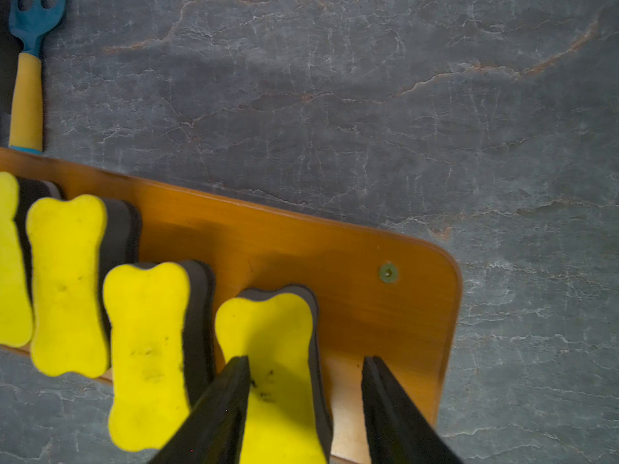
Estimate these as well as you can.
<question>Of the spot at pixel [256, 171] and the spot at pixel [118, 410], which sits deeper in the scene?</question>
<answer>The spot at pixel [256, 171].</answer>
<question>Is the spot at pixel [92, 369] nearer the camera than the spot at pixel [269, 130], or is it the reverse?</question>
<answer>The spot at pixel [92, 369].</answer>
<question>Checking: how far is the spot at pixel [216, 189] from my camera right now? Roughly is fine.</question>
<answer>Roughly 27 cm.</answer>
<question>Estimate the camera's range to the spot at pixel [499, 89]. Roughly is fine.</question>
<answer>Roughly 24 cm.</answer>
<question>What's the range from the camera to the spot at pixel [517, 132]? Roughly is fine.</question>
<answer>Roughly 24 cm.</answer>
<question>The spot at pixel [92, 369] is how far from the spot at pixel [269, 130]? Roughly is fine.</question>
<answer>Roughly 22 cm.</answer>
<question>Distance, the spot at pixel [216, 189] to the spot at pixel [517, 132]? Roughly is fine.</question>
<answer>Roughly 29 cm.</answer>
